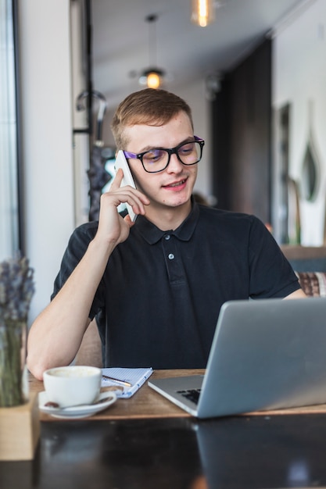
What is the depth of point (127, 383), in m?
1.31
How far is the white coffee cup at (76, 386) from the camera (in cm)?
108.7
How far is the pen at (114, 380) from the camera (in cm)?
129.3
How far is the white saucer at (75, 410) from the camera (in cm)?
108.3
